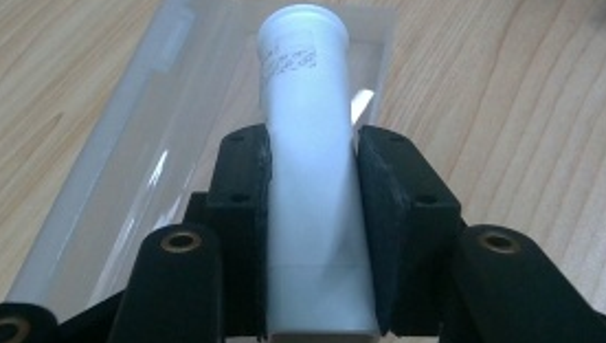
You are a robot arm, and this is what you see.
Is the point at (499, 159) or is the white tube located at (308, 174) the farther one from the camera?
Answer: the point at (499, 159)
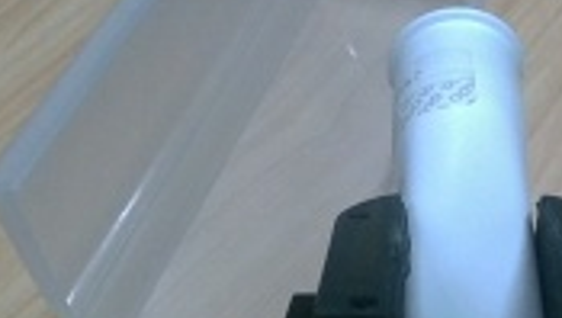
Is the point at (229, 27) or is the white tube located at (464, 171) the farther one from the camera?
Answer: the point at (229, 27)
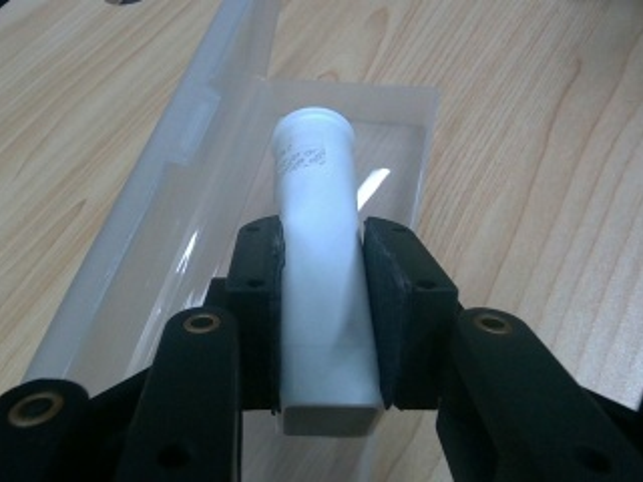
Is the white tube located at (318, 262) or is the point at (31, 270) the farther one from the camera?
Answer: the point at (31, 270)
